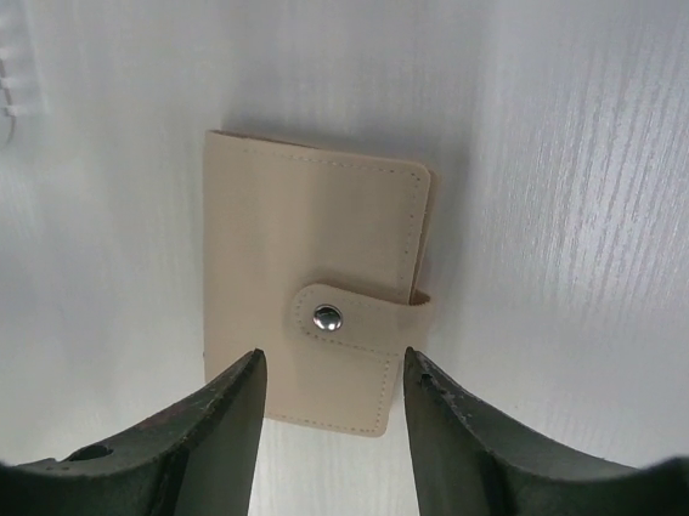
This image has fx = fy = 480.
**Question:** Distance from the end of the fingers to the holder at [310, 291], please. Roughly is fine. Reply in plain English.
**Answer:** The holder at [310, 291] is 2 centimeters away.

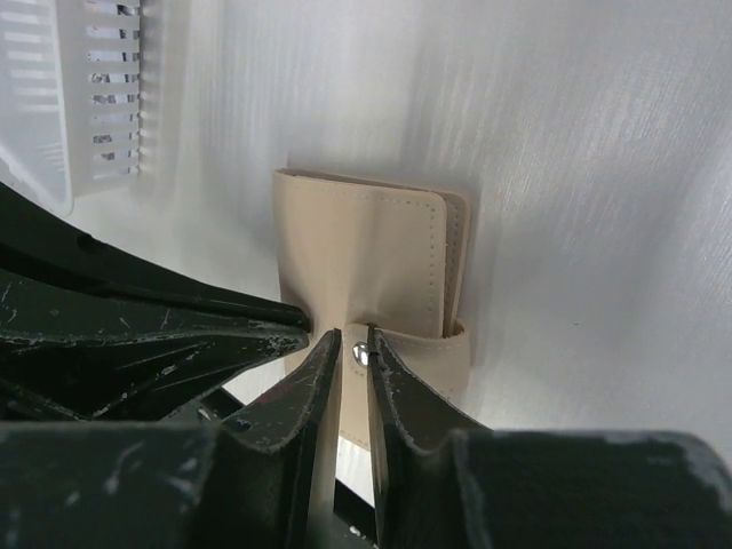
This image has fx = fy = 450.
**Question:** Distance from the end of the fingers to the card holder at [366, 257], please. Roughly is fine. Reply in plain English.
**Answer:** The card holder at [366, 257] is 3 centimeters away.

